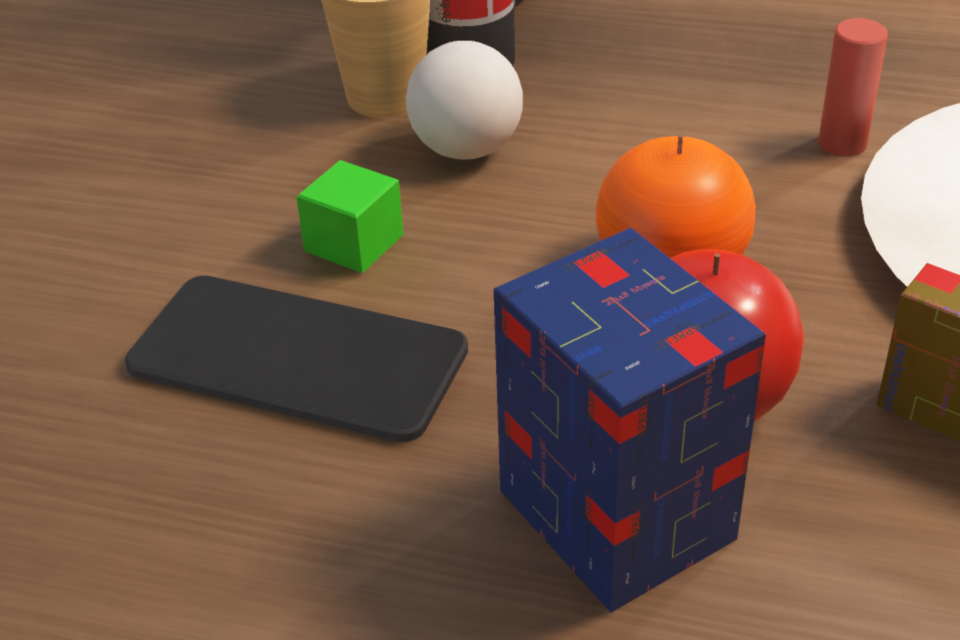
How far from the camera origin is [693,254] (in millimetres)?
597

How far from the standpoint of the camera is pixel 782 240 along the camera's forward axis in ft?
2.365

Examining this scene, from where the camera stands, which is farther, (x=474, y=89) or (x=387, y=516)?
(x=474, y=89)

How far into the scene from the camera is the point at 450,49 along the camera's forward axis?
75.3 centimetres

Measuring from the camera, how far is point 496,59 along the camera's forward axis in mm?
754

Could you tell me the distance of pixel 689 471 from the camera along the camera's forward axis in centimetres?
51.5

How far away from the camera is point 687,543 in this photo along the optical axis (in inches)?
21.44

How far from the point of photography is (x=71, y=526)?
1.920ft

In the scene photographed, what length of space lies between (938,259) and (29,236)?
0.483 meters

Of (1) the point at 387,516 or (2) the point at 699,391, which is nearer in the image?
(2) the point at 699,391

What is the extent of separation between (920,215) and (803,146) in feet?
0.314

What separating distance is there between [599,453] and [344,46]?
386 mm

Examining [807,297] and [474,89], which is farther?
[474,89]

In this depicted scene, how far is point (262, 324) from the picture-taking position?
0.670m

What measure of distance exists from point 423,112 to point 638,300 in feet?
0.924

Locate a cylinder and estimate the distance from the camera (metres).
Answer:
(852, 86), 0.747 metres

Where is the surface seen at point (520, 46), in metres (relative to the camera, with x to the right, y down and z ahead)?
(0.026, -0.178, 0.885)

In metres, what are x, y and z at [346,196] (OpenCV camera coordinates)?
(-0.069, -0.064, 0.698)

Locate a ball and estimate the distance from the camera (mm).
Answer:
(464,100), 741 mm
